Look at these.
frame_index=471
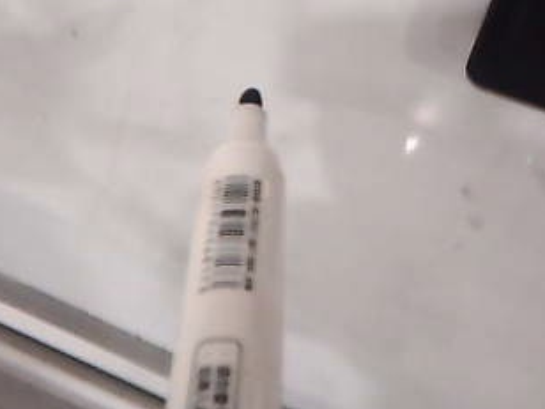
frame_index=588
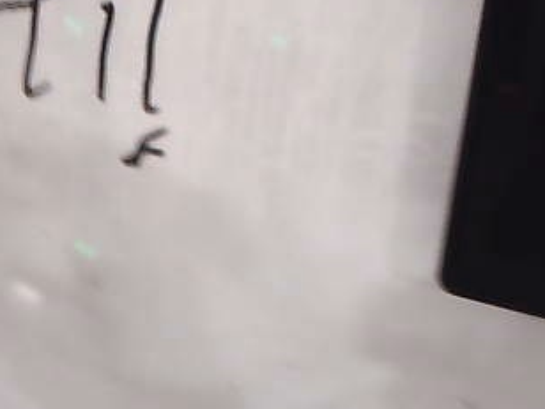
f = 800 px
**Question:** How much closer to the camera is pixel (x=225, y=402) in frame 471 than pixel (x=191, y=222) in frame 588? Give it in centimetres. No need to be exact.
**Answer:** 19

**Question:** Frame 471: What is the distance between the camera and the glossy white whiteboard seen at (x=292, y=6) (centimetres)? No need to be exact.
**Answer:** 25

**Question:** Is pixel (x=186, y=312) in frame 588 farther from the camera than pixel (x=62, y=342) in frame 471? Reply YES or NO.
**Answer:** NO

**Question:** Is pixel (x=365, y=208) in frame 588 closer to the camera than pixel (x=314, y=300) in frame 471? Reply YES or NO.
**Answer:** YES

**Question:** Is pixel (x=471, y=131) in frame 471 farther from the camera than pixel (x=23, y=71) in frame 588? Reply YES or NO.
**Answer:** NO

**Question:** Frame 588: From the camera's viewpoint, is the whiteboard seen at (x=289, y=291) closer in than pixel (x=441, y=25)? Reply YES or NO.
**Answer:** NO

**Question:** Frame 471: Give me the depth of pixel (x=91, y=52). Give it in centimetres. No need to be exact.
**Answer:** 29

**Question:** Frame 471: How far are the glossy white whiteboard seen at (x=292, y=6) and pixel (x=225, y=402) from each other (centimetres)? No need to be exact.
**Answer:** 17

